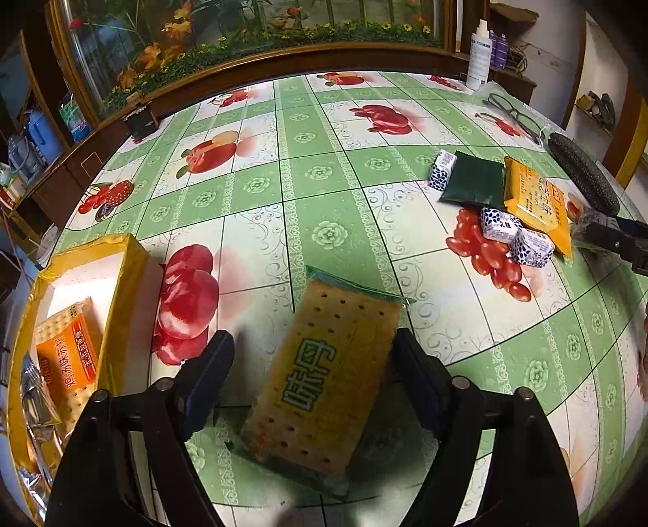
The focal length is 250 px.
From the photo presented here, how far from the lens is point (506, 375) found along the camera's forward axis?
0.317 feet

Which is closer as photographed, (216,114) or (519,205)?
(519,205)

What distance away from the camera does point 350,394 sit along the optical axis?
0.09m

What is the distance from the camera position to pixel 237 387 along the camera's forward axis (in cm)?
11.6

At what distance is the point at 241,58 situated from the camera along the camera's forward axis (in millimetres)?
764

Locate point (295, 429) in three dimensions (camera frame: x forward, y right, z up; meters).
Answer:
(0.087, -0.007, -0.067)

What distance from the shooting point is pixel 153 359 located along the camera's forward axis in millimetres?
126

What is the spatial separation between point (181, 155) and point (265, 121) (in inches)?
4.46

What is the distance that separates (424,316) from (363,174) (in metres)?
0.12

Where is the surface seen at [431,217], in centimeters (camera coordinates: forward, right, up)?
(16.0, 8.5, 3.5)

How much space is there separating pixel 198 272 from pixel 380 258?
0.12 meters

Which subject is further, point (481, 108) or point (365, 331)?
point (481, 108)

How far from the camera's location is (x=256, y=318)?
13.6 centimetres

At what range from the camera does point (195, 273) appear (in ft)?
0.52

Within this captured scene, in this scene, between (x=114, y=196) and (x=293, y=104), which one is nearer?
(x=114, y=196)

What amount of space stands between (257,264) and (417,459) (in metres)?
0.14

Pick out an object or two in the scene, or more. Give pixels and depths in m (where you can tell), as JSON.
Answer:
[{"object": "yellow cracker pack", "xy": [324, 377], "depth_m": 0.098}, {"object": "orange cracker pack", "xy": [69, 357]}, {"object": "yellow box", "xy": [118, 292], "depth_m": 0.106}]

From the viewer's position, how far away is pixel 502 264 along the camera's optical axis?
13.3 centimetres
